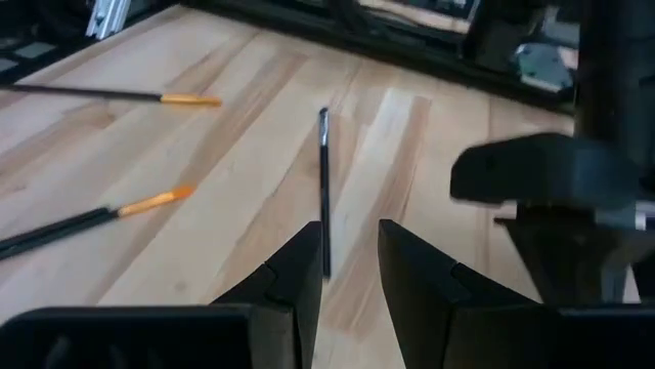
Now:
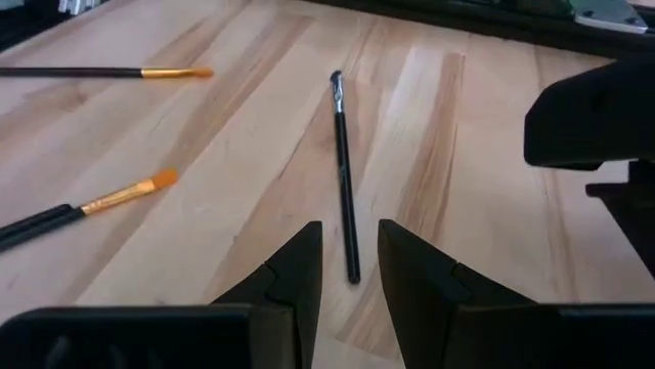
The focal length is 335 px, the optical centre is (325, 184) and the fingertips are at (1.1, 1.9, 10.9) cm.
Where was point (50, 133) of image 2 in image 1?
[86, 147]
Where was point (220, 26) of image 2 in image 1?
[228, 58]
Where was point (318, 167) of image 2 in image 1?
[304, 188]
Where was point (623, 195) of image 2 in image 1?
[513, 225]
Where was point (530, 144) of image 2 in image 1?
[454, 187]
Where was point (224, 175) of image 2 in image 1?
[229, 191]
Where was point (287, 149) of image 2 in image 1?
[280, 171]
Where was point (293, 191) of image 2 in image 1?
[283, 207]
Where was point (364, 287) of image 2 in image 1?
[334, 282]
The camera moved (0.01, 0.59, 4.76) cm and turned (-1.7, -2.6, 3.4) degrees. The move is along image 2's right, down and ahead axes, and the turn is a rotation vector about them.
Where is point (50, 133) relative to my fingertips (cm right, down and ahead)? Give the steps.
In image 1: (86, 147)
Lens distortion: small
Corrected for the turn = (86, 147) rotated by (1.7, 2.6, -3.4) degrees = (106, 152)
Shift in x = 106 - 50 = 56 px
Pixels from centre = 106 - 325 = -219 px
Depth = (focal length * move right - pixels from centre * move ahead) / shift = (335 * 0.01 - (-219) * 4.76) / 56 = (3.35 - (-1042.44)) / 56 = 1045.79 / 56 = 18.7 cm
Right of the camera ≈ -15.6 cm
Down from the camera ≈ -2.8 cm
From the fingertips = (right, down, depth) - fingertips = (-15.6, -2.8, 18.7) - (1.1, 1.9, 10.9) = (-16.7, -4.7, 7.8) cm
If I closed now, would that point be between the fingertips? no
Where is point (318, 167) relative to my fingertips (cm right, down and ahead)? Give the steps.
In image 1: (304, 188)
Lens distortion: small
Corrected for the turn = (304, 188) rotated by (1.7, 2.6, -3.4) degrees = (319, 179)
Shift in y = 179 - 167 = 12 px
Pixels from centre = 179 - 184 = -5 px
Depth = (focal length * move down - pixels from centre * move ahead) / shift = (335 * 0.59 - (-5) * 4.76) / 12 = (197.65 - (-23.8)) / 12 = 221.45 / 12 = 18.5 cm
Right of the camera = (x - centre x) * depth / focal length = (318 - 325) * 18.5 / 335 = -0.4 cm
Down from the camera = (y - centre y) * depth / focal length = (167 - 184) * 18.5 / 335 = -0.9 cm
From the fingertips = (right, down, depth) - fingertips = (-0.4, -0.9, 18.5) - (1.1, 1.9, 10.9) = (-1.5, -2.8, 7.6) cm
If I closed now, would that point be between the fingertips? no
